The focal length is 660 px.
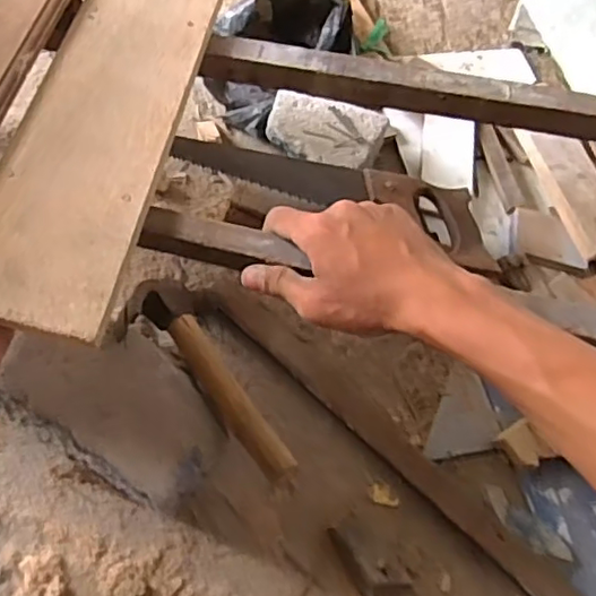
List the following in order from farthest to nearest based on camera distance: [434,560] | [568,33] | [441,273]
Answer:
[568,33], [434,560], [441,273]

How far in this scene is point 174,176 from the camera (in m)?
0.746

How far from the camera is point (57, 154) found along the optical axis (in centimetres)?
44.4

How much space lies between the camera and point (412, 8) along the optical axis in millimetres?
916

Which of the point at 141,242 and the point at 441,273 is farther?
the point at 141,242

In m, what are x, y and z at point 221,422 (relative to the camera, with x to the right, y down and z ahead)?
(-0.071, 0.102, 0.594)

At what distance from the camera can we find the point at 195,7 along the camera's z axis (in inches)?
20.31

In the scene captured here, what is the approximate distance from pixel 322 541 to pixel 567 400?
1.134 feet

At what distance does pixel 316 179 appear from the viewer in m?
0.706

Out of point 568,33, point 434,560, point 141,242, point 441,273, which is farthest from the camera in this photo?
point 568,33

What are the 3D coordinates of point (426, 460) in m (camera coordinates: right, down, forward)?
(0.111, 0.142, 0.676)

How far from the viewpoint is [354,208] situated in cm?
43.1

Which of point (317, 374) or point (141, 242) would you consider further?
point (317, 374)

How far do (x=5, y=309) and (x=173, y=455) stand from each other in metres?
0.221

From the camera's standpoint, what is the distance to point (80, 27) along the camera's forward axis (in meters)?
0.494

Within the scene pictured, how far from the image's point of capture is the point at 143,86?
0.474m

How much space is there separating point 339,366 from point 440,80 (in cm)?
30.5

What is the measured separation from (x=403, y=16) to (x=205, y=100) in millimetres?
320

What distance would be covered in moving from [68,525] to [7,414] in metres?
0.111

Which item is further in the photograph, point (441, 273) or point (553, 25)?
point (553, 25)

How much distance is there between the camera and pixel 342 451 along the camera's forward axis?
670 millimetres

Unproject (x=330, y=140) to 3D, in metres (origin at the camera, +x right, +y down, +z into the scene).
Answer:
(0.032, -0.175, 0.717)

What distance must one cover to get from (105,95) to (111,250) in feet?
0.437
